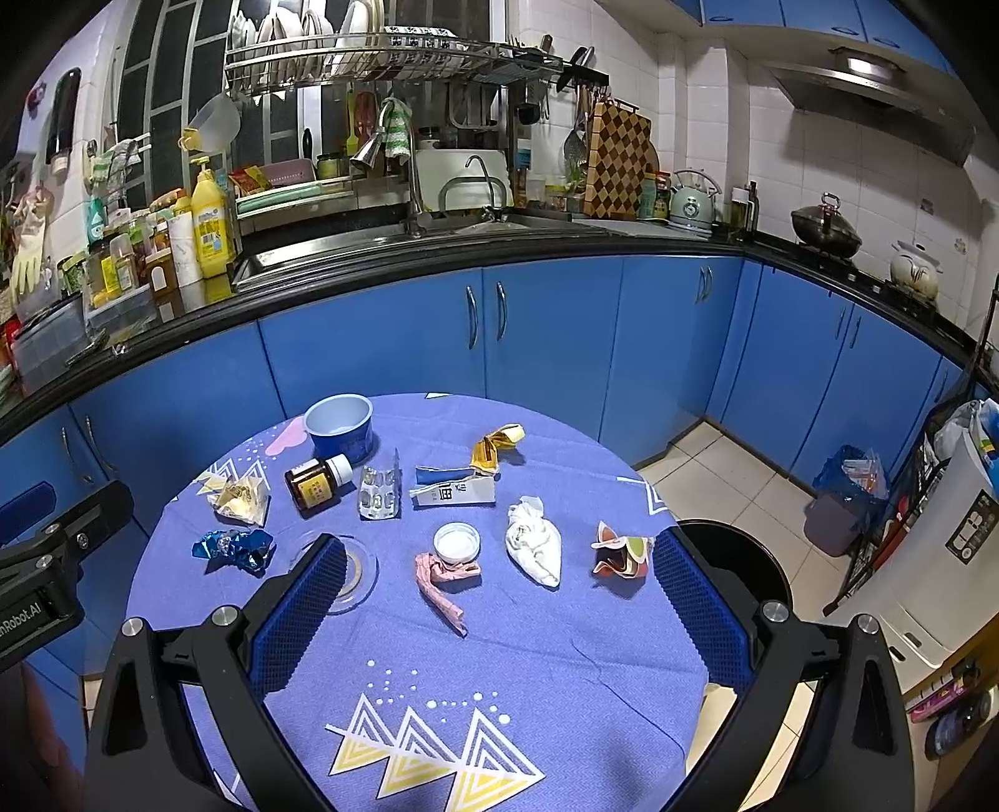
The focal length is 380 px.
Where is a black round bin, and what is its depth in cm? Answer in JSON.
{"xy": [730, 548], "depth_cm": 42.6}
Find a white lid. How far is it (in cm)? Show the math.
Position in the image: (456, 542)
Opposite edges: (433, 543), (479, 543)
Span in the image = 479 - 433 = 46 px
Real span ≈ 4.2 cm
Distance from the camera = focal length * real span / span in the image = 380 * 4.2 / 46 = 34.7 cm
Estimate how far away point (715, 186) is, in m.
1.19
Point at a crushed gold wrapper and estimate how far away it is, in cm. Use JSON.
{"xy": [244, 500], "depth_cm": 35.4}
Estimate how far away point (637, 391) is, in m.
1.07
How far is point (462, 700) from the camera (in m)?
0.22
